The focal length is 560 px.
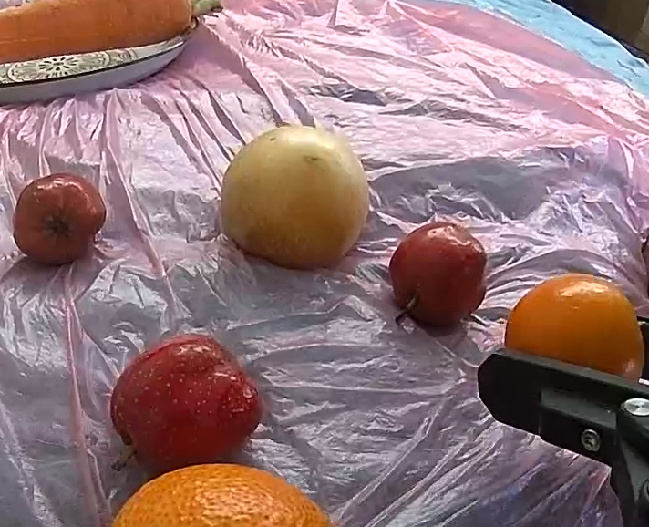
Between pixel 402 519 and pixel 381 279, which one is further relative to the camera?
pixel 381 279

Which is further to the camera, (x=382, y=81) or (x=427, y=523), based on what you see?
(x=382, y=81)

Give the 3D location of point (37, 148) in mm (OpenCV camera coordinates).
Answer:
(-123, -58, 226)

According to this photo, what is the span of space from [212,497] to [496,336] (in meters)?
0.129

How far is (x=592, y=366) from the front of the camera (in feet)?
0.428

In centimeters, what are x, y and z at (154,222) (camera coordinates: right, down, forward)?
(-6.0, -1.6, 19.5)

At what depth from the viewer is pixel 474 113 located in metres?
0.296

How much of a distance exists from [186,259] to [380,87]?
177 mm

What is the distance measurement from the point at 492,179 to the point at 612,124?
0.137 meters

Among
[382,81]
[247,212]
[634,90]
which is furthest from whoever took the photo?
[634,90]

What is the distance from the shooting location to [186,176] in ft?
0.719

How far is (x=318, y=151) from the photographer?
186 millimetres

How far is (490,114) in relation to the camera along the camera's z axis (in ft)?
0.992

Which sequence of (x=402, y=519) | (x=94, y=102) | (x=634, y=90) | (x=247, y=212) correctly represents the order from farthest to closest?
(x=634, y=90), (x=94, y=102), (x=247, y=212), (x=402, y=519)

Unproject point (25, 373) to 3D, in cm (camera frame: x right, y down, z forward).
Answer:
(-8.1, 2.7, 13.6)

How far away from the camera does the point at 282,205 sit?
0.181 m

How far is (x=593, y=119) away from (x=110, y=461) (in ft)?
1.101

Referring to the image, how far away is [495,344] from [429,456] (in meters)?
0.054

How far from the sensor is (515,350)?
14.4cm

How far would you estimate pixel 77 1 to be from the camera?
0.304 m

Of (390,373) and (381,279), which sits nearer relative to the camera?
(390,373)

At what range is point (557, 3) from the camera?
1.543 metres

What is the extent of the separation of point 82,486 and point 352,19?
42.3cm
